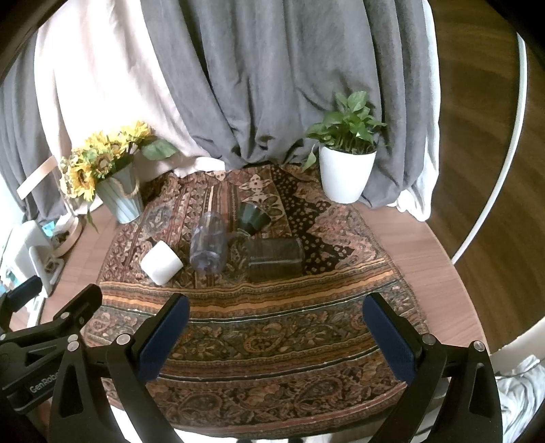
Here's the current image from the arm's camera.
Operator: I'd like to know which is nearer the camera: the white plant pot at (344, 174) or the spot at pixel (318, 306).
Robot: The spot at pixel (318, 306)
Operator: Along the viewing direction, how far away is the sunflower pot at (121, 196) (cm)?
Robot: 44.4 cm
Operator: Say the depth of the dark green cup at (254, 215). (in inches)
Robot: 16.7 in
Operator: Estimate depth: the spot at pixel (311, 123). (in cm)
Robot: 53.0 cm
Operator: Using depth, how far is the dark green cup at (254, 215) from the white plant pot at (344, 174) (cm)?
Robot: 22.5 cm
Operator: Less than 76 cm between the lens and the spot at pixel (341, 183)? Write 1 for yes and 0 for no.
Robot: 1
